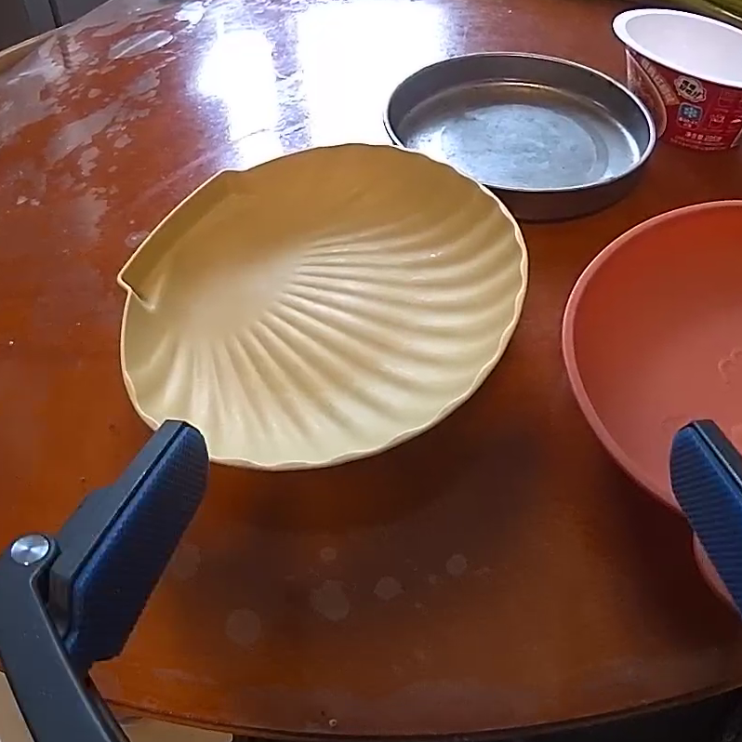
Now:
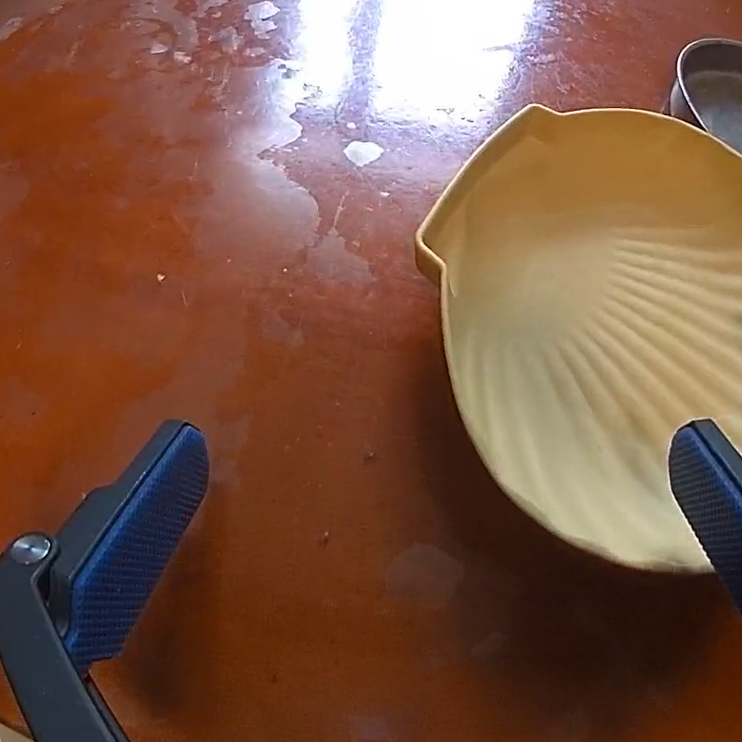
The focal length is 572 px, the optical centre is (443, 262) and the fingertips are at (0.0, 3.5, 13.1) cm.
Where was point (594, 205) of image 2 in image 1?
[292, 229]
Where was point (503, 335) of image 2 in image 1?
[201, 334]
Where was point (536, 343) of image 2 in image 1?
[224, 336]
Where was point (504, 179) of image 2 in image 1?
[211, 230]
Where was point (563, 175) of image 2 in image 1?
[264, 214]
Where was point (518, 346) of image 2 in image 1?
[211, 341]
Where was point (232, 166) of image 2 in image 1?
[59, 267]
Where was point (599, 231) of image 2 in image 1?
[295, 247]
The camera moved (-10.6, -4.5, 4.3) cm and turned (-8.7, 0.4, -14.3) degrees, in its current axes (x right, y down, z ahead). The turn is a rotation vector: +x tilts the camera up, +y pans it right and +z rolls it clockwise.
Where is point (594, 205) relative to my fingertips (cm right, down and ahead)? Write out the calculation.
In image 1: (292, 229)
Lens distortion: small
With the camera's turn undone = (292, 229) rotated by (8.7, -0.4, 14.3) degrees = (308, 103)
Disparity in x = 308 - 594 = -286 px
Pixels from centre = 308 - 443 = -135 px
Depth = (focal length * move right - pixels from centre * move ahead) / disparity = (572 * (-10.6) - (-135) * 4.3) / (-286) = (-6063.2 - (-580.5)) / (-286) = -5482.7 / (-286) = 19.2 cm
Right of the camera: about 5.2 cm
Down from the camera: about -2.0 cm
From the fingertips = (right, down, depth) - fingertips = (5.2, -2.0, 19.2) - (0.0, 3.5, 13.1) = (5.2, -5.5, 6.1) cm
Would the fingertips close on that exact spot? no
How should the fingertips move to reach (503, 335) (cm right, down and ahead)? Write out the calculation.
In image 1: (201, 334)
Lens distortion: too large to triangulate
Depth: about 14.9 cm
Right of the camera = (x - centre x) * depth / focal length = (503 - 443) * 14.9 / 572 = 1.6 cm
Down from the camera = (y - centre y) * depth / focal length = (335 - 262) * 14.9 / 572 = 1.9 cm
From the fingertips = (right, down, depth) - fingertips = (1.6, 1.9, 14.9) - (0.0, 3.5, 13.1) = (1.6, -1.6, 1.8) cm
Would the fingertips close on that exact spot? no
